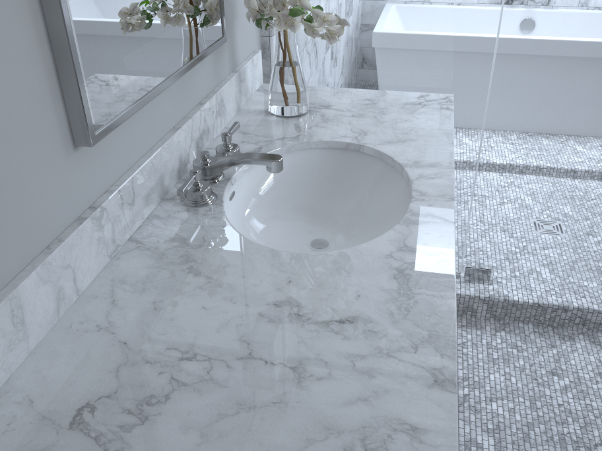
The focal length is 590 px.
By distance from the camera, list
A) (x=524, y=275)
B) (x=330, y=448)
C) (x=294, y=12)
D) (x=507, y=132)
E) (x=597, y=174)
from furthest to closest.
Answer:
(x=507, y=132) > (x=597, y=174) > (x=524, y=275) > (x=294, y=12) > (x=330, y=448)

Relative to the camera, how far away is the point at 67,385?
32.1 inches

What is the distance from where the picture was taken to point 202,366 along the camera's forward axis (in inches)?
33.2

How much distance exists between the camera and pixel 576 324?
2157mm

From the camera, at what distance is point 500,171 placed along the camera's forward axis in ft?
14.4

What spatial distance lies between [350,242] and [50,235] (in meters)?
0.68

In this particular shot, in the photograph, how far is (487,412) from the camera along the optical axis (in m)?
1.85

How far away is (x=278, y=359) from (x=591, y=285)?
10.9ft

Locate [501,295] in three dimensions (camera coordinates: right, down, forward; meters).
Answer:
(0.76, 0.26, 2.19)

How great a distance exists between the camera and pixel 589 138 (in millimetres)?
4519

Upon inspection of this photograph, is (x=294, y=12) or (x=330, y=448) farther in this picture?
(x=294, y=12)

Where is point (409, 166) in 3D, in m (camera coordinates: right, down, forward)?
(0.26, -0.14, 1.39)

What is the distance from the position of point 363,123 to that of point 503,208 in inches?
108

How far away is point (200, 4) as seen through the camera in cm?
135

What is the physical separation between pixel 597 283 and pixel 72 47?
3.55m

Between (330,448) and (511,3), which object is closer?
(330,448)

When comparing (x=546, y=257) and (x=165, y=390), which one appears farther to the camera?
(x=546, y=257)

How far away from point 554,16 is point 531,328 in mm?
3877

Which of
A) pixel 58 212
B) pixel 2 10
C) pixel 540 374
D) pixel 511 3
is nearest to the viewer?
pixel 2 10

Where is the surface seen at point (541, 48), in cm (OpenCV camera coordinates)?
(186, -137, 450)

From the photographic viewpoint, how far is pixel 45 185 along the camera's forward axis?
902mm

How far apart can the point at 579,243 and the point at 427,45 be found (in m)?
2.09

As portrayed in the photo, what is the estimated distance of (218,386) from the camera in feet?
2.66
